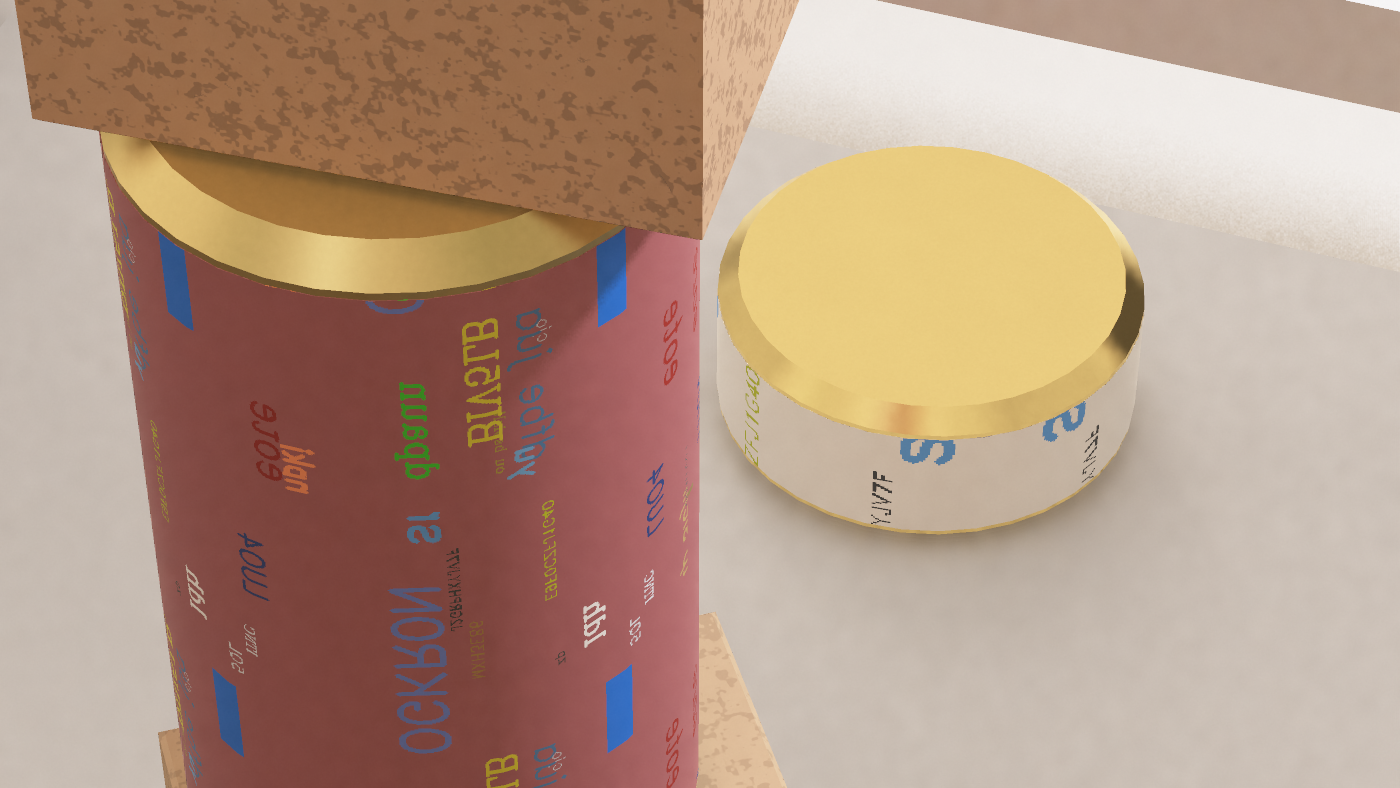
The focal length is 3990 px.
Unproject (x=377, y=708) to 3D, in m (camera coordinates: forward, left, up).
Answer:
(0.460, 0.037, -0.036)

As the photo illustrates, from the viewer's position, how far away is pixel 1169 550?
30.91 inches

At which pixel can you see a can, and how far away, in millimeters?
(928, 339), 777 millimeters

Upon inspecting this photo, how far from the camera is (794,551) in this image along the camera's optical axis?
785mm

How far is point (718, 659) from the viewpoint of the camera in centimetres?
53.7

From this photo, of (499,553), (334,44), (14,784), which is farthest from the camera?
(14,784)

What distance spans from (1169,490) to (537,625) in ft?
1.181

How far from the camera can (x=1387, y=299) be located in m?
0.838

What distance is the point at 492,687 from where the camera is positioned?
1.507 feet

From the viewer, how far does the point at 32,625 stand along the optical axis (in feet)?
2.527

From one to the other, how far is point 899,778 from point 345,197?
344 millimetres

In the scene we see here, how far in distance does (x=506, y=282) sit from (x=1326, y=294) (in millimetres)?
448

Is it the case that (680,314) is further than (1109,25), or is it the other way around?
(1109,25)

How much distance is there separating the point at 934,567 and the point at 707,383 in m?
0.068

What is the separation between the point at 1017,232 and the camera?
80.0 centimetres

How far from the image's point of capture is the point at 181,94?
419mm

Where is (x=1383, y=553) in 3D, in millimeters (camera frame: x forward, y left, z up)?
(785, -134, -31)

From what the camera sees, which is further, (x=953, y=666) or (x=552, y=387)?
(x=953, y=666)
